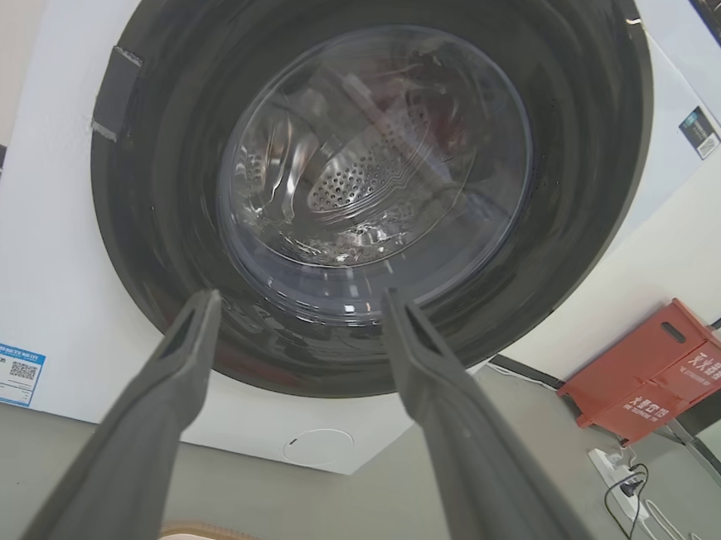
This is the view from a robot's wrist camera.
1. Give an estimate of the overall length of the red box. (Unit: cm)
About 40.6 cm, I think.
